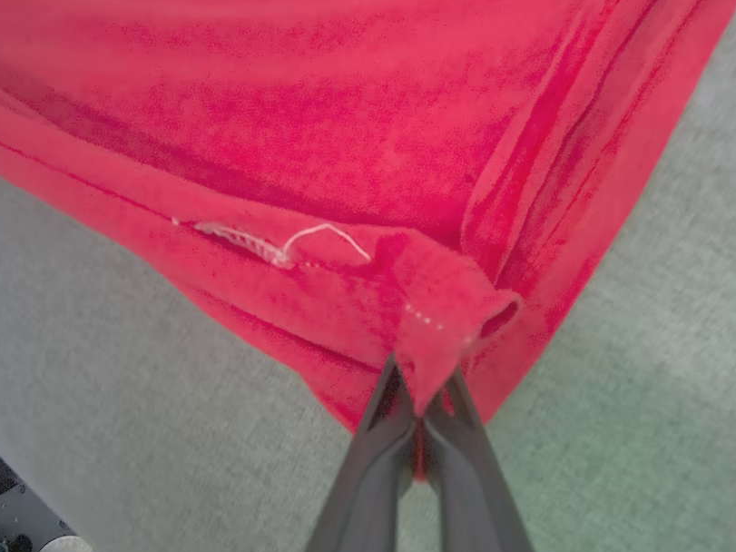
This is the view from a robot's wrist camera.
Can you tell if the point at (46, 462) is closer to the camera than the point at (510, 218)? no
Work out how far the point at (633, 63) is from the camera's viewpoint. 4.6 inches
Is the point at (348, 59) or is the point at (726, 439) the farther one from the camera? the point at (348, 59)
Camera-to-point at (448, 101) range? 5.2 inches
